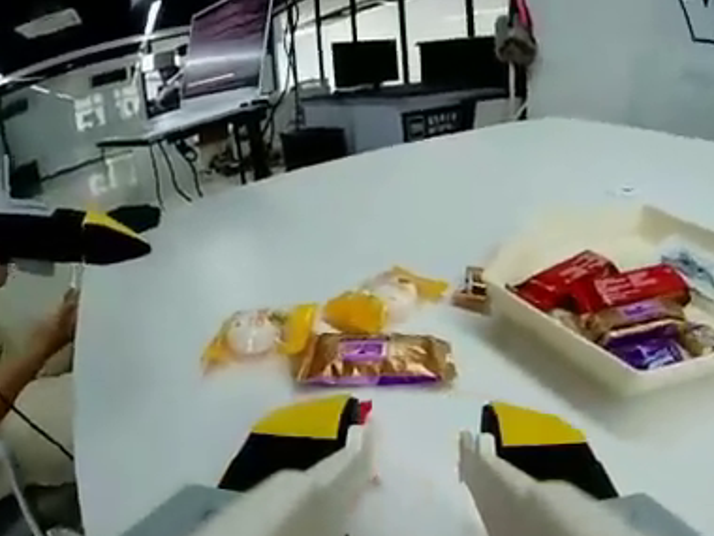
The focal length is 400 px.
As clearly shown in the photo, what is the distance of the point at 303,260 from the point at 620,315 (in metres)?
0.263

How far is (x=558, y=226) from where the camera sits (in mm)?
296

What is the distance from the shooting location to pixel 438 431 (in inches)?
6.97

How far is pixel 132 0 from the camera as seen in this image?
2.444 ft

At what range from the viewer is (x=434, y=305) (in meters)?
0.270

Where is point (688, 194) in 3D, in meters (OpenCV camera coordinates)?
(0.431, -0.085, 0.380)

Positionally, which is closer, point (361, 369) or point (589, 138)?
point (361, 369)

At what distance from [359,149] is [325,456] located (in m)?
2.581

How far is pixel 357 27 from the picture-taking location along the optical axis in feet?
14.280

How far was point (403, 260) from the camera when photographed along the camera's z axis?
13.30 inches

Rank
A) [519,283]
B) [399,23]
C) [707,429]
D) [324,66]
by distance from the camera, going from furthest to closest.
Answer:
[324,66]
[399,23]
[519,283]
[707,429]

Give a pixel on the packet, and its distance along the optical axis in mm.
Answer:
(376, 360), 210 mm

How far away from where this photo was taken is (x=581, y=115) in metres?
2.182

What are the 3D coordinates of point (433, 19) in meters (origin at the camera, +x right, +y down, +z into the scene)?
(0.733, -2.593, 3.521)

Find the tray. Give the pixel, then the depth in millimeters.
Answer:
(632, 380), 142 millimeters

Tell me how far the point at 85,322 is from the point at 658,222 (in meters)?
0.514

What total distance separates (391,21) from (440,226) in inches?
178.09

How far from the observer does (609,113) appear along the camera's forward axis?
2.039 m
